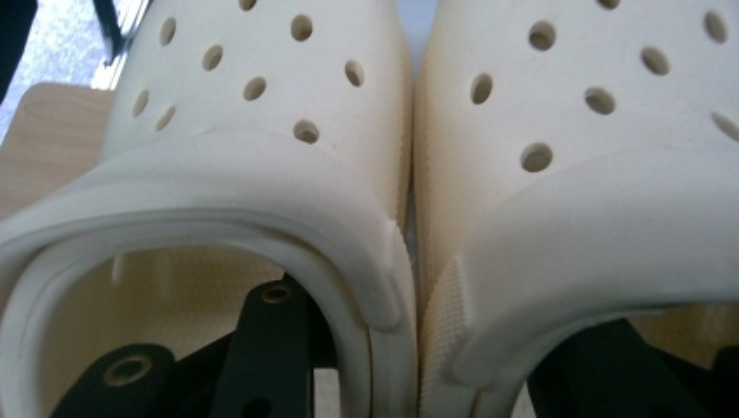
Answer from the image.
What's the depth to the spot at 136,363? 2.3 inches
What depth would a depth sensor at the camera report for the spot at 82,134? 15.2 inches
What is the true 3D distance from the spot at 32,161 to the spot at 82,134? 2.3 inches
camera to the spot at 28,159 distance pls 15.2 inches
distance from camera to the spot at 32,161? 15.2 inches
